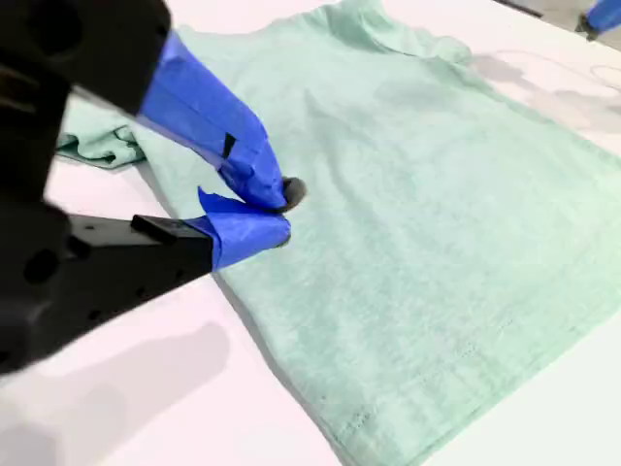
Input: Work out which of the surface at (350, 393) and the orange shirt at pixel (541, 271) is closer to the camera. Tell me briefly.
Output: I'd need a view that shows the orange shirt, and this one doesn't.
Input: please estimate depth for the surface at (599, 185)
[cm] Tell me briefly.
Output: About 22.9 cm.
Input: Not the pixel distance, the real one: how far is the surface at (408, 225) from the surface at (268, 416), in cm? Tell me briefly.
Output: About 10.4 cm, straight-line.
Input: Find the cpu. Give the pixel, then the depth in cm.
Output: I can't spot any cpu.
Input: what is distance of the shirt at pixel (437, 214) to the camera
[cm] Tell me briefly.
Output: I'd estimate 19.8 cm.
